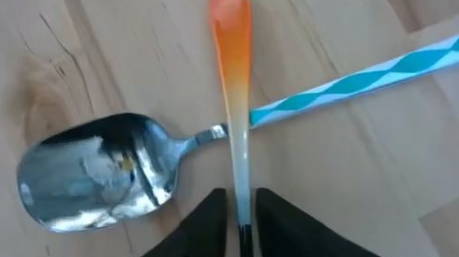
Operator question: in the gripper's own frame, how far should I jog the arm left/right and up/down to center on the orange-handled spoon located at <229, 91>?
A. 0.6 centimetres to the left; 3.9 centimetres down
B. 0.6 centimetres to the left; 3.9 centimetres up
B. 0.6 centimetres to the left; 3.9 centimetres up
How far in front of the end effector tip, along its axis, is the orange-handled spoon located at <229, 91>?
0.9 centimetres
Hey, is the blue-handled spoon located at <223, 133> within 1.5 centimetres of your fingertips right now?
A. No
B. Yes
A. No
